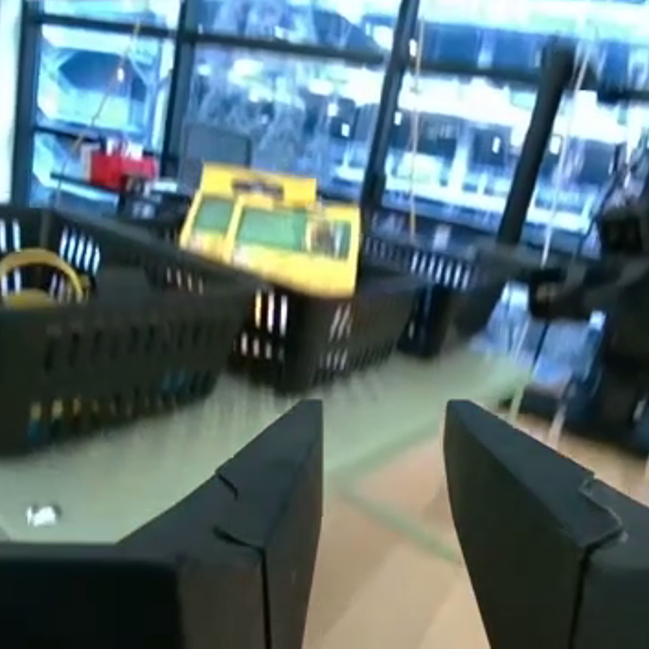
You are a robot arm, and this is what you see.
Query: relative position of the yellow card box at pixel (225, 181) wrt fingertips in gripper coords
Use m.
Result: Left: 0.072 meters, up: 0.014 meters and forward: 0.266 meters
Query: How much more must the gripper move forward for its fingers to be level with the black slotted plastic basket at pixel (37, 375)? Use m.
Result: 0.055 meters
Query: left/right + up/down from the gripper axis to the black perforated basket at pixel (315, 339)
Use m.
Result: Left: 0.016 meters and down: 0.036 meters
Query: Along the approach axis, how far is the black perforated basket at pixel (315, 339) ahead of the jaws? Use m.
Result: 0.138 meters
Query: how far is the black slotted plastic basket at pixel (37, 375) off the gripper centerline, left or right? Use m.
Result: Left: 0.092 meters
